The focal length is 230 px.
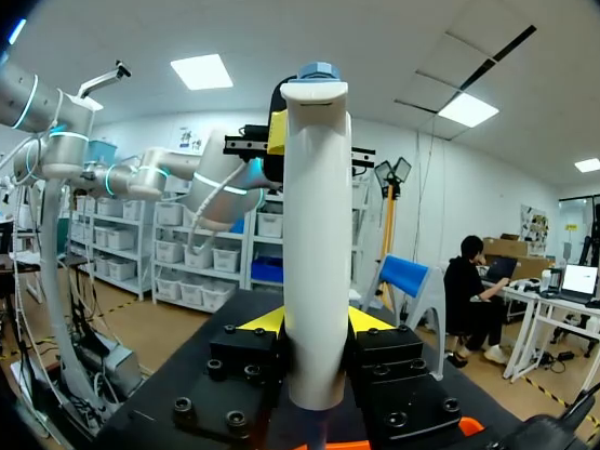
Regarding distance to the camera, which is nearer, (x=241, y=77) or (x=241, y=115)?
(x=241, y=77)

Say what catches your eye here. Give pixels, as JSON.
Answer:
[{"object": "white pipette", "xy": [316, 243]}]

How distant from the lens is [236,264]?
230.8cm

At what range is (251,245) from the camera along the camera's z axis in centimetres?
223.3

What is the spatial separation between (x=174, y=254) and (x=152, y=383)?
2248mm

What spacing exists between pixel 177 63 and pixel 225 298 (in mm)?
2527

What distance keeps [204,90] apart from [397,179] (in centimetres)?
252.0

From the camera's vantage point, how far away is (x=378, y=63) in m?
1.623

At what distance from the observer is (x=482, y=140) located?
2395 mm

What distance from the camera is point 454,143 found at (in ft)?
9.037

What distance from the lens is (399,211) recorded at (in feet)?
8.917

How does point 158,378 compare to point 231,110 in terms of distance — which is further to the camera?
point 231,110

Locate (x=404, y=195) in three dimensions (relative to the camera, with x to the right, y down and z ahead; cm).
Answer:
(135.4, -39.0, 272.6)

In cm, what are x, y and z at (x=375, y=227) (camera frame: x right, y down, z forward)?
(92.9, 3.2, 270.3)

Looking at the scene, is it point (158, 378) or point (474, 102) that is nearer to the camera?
point (158, 378)

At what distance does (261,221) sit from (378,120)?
2055 millimetres

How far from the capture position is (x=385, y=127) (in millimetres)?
2768

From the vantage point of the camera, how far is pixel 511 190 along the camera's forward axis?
2.689 metres
